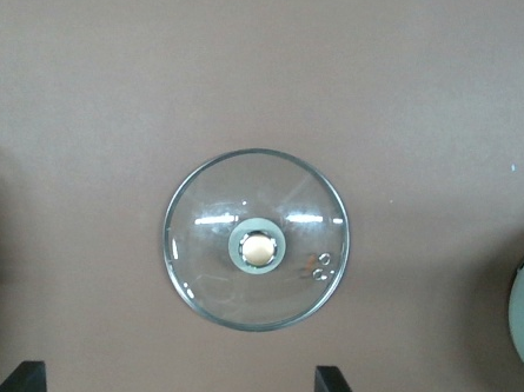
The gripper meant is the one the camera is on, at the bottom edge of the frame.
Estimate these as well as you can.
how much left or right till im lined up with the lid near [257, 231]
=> 6.6cm right
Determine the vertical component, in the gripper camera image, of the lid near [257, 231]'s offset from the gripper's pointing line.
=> 1.3cm up
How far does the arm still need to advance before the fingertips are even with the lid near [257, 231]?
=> 38.5cm
